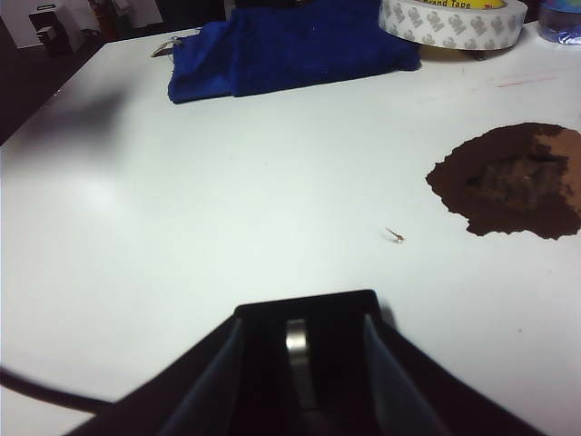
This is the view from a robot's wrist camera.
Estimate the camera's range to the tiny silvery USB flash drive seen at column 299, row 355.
12.4 cm or so.
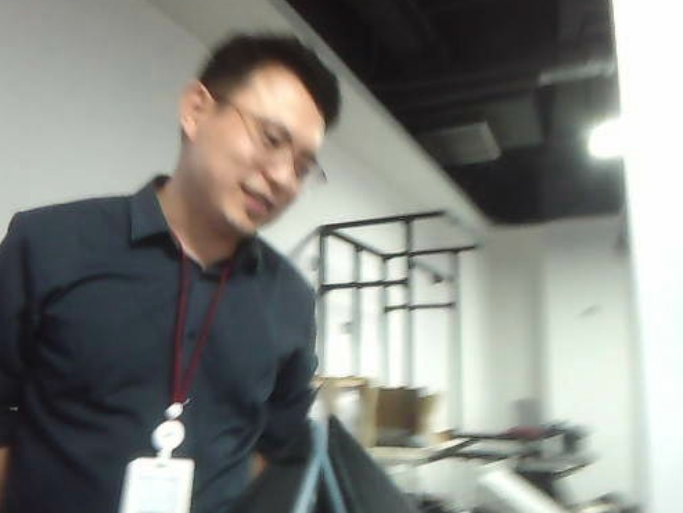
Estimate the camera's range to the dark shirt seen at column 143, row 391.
71.1 cm or so.
